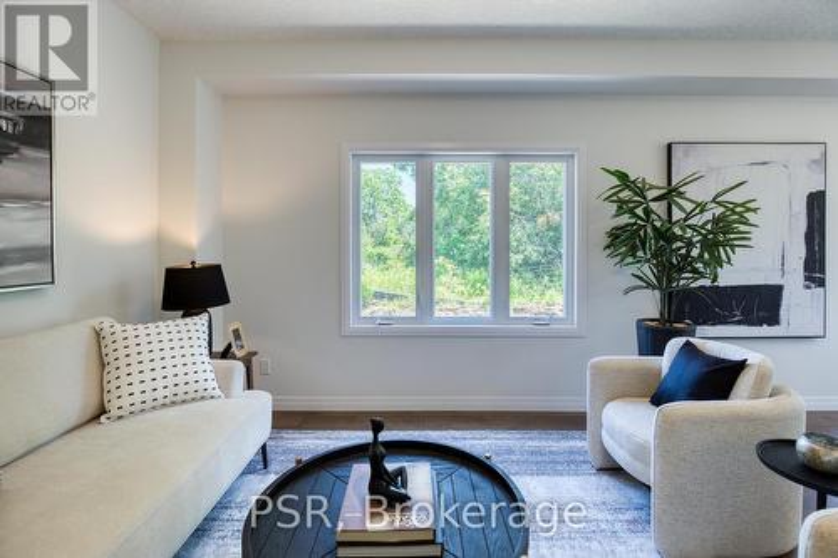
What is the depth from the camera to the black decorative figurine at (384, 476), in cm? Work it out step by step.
Opposite edges: (378, 418), (391, 507)
Actual size across the view ≈ 27.2 cm
Apparent size = √((391 - 378)² + (507 - 418)²) = 90 px
Focal length ≈ 450 px
Distance from the camera = focal length · actual size / apparent size = 450 · 27.2 / 90 = 136.0 cm
